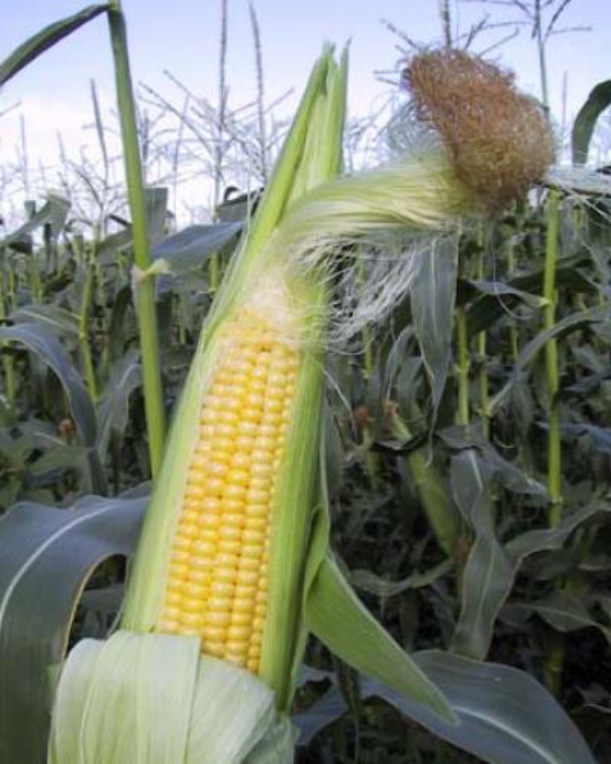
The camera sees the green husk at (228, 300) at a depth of 23.6 in.
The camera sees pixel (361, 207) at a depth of 22.2 in.
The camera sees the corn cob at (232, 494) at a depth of 22.8 in.
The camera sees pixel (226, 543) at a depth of 22.8 in.
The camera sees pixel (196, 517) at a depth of 22.9 in.
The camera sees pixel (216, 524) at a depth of 22.8 in.
